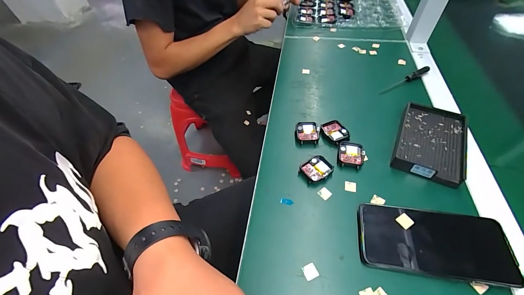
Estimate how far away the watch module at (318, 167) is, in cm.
37.4
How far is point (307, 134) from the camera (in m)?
0.413
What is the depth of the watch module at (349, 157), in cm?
38.9
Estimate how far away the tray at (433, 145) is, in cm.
39.4
